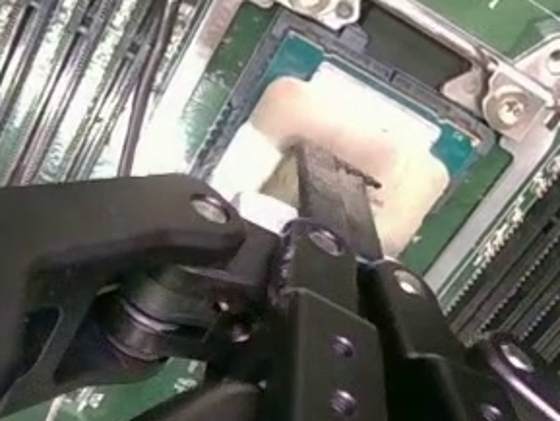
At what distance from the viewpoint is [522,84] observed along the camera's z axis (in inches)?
6.12

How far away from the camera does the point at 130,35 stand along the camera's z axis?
0.154m

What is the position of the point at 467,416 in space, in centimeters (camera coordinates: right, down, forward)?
(2.3, 2.5, 9.2)

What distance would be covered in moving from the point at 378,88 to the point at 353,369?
0.268ft

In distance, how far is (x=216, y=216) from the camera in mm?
115

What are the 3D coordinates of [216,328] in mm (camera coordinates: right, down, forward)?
(-9, 17, 111)

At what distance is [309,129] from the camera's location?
0.515 ft

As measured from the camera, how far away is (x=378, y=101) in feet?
0.511

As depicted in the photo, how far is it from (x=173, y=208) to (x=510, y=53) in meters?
0.085

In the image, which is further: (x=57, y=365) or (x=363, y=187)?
(x=363, y=187)

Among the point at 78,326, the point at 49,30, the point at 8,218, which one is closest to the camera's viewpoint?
the point at 8,218

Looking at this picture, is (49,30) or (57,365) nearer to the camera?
(57,365)

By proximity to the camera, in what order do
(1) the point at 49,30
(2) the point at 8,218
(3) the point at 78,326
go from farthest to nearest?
(1) the point at 49,30 → (3) the point at 78,326 → (2) the point at 8,218

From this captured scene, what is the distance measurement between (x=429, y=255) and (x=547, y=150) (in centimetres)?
3.4

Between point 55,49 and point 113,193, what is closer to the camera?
point 113,193

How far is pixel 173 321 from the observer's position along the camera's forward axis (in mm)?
109

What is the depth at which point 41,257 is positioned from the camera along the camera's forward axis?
8.4 centimetres

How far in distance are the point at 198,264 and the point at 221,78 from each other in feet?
0.202

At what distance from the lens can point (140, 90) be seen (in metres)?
0.159

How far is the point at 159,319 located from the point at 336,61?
0.071 m

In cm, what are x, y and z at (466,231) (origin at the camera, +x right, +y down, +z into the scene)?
(4.2, 0.5, 17.4)

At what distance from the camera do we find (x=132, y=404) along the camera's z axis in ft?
0.649

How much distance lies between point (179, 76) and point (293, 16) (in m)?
0.026
